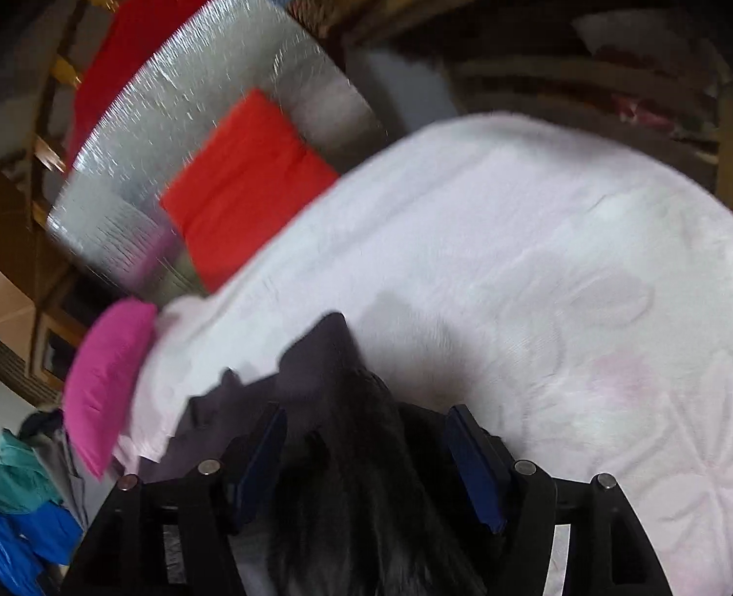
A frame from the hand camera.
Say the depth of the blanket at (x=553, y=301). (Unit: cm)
16.1 centimeters

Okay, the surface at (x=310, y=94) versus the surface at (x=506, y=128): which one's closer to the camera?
the surface at (x=506, y=128)

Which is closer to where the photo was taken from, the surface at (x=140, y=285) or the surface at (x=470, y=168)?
the surface at (x=470, y=168)

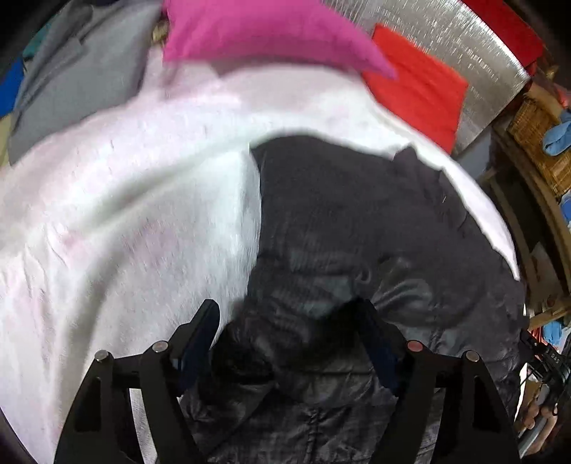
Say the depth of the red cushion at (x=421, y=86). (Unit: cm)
44.6 centimeters

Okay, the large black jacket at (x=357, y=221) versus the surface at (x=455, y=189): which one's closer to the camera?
the large black jacket at (x=357, y=221)

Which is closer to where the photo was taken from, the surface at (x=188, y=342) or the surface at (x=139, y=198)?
the surface at (x=188, y=342)

